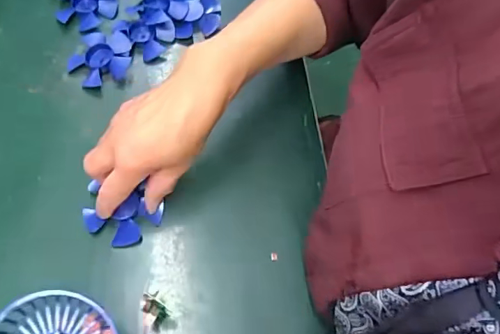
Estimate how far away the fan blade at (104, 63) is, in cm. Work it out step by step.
Edges: (68, 61), (132, 61)
Physical size ≈ 7.0 cm
Size in pixels = 132 - 68 = 64 px
Focal length ≈ 450 px
Depth = focal length * physical size / size in pixels = 450 * 7.0 / 64 = 49.2 cm
